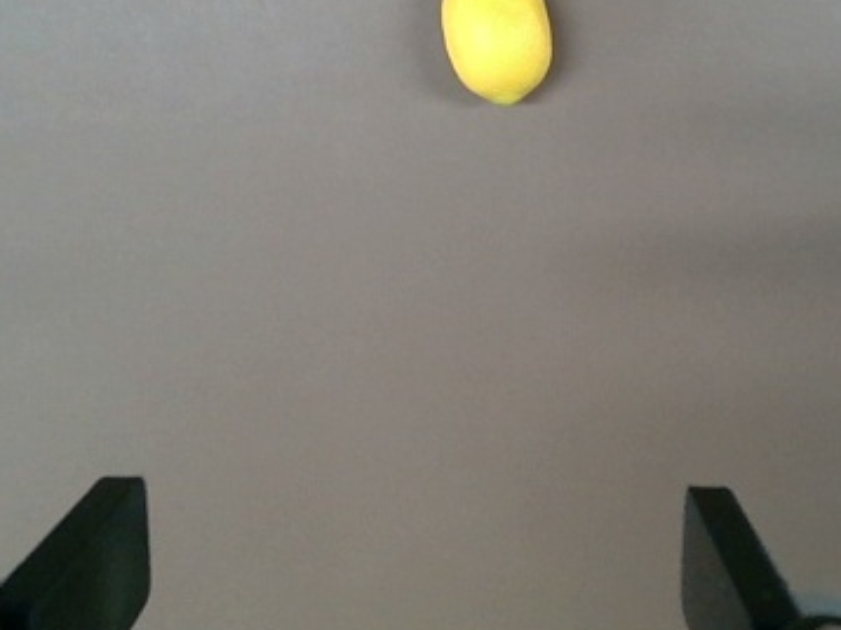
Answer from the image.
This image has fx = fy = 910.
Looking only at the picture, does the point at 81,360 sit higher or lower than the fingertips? In the picture, the point at 81,360 appears higher than the fingertips.
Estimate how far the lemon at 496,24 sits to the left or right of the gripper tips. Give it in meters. It's 0.022 m right.
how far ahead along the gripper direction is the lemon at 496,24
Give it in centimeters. The lemon at 496,24: 36.7 cm.
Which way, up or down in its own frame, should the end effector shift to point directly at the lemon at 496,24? Move the gripper up.
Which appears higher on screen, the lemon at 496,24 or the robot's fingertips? In the picture, the lemon at 496,24 appears higher than the robot's fingertips.
